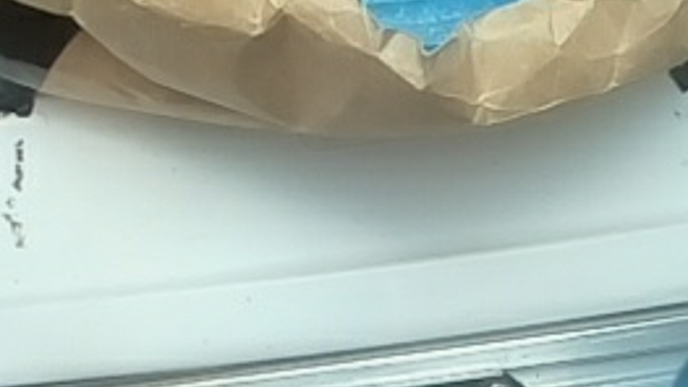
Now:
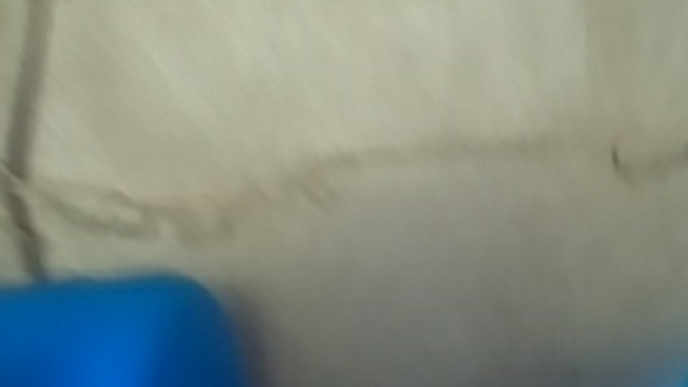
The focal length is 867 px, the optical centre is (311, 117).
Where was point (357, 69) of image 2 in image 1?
out of view
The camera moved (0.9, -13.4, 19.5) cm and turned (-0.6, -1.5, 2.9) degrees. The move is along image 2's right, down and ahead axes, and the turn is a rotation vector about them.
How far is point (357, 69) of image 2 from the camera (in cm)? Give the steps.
Same point in image 1: out of view, so can't triangulate
Depth by eye: about 13.3 cm
